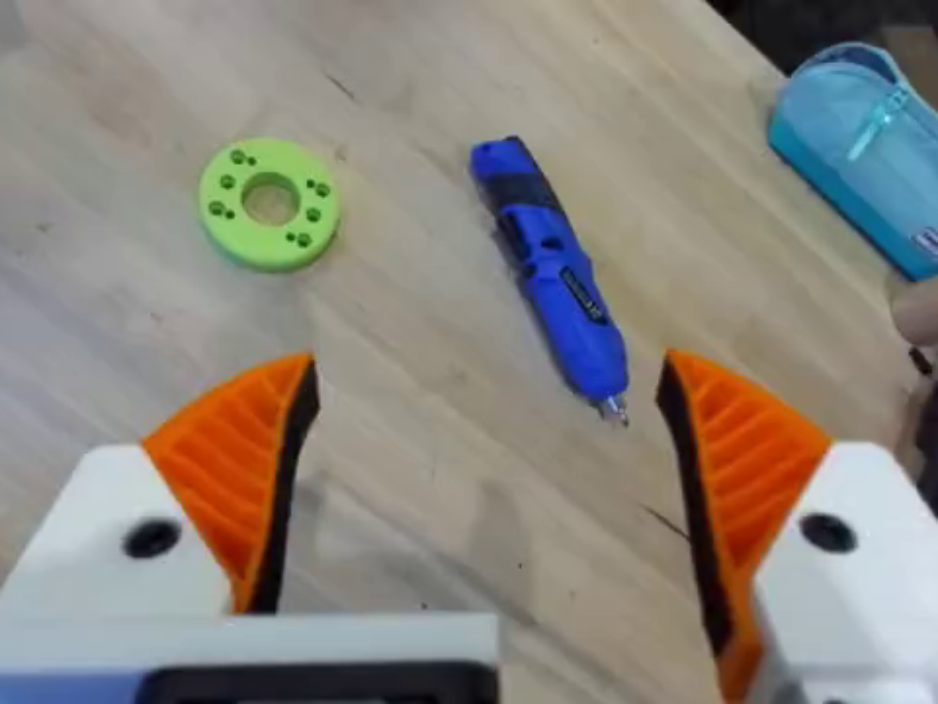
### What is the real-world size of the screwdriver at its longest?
~22 centimetres

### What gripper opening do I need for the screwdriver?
~5 centimetres

